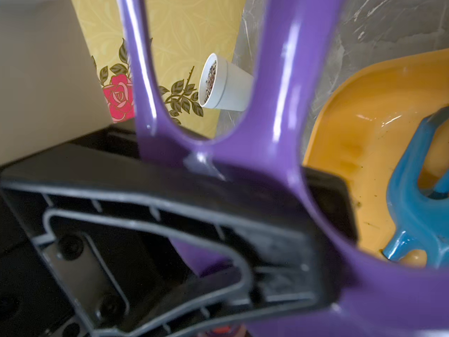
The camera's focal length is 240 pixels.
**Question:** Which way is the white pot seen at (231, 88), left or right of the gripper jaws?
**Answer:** Right

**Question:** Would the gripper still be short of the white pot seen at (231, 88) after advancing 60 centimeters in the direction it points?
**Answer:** No

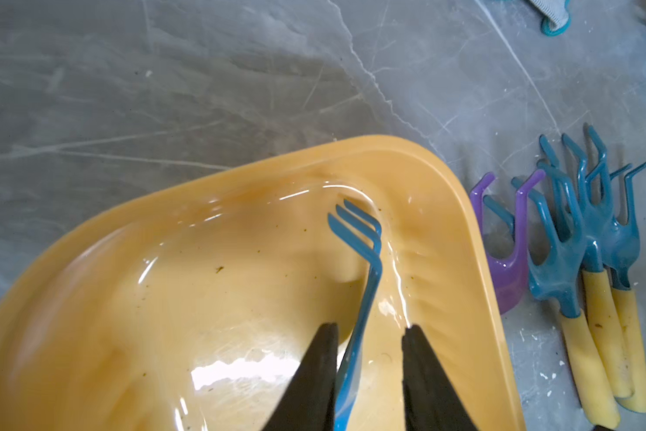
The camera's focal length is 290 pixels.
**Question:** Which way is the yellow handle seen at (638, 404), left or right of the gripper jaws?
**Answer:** Right

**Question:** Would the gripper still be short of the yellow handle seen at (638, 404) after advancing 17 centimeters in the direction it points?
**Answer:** No

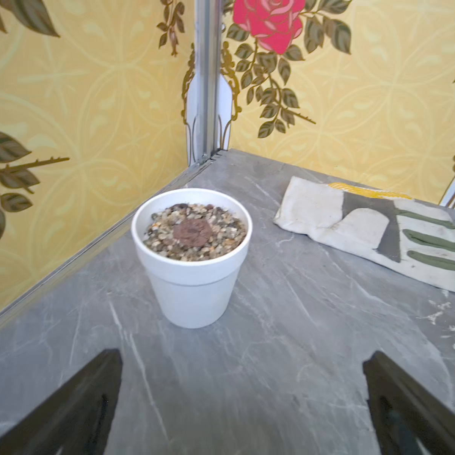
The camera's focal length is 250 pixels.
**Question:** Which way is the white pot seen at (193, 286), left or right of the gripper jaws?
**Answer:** Left

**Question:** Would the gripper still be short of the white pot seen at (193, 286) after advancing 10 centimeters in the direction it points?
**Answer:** No

